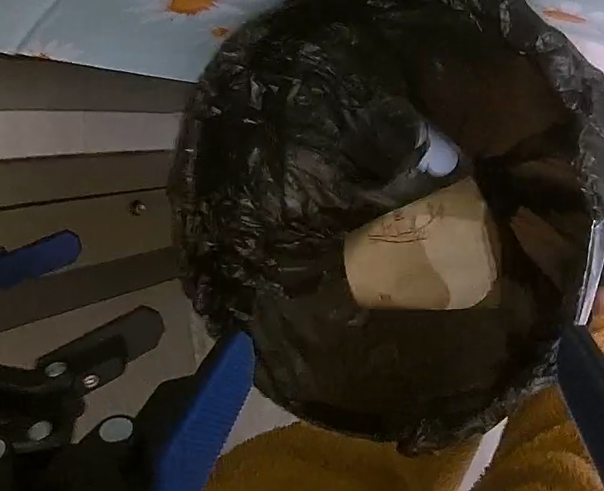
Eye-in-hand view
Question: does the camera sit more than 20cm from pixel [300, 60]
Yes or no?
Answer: Yes.

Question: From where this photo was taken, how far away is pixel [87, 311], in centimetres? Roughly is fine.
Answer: Depth: 84cm.

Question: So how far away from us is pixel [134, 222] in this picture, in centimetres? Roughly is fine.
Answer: Around 92cm.

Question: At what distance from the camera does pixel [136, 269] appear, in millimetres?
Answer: Estimated at 934mm.

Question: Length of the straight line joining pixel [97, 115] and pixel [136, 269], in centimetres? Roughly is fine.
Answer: approx 31cm

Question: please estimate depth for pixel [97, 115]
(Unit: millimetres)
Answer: Somewhere near 800mm.

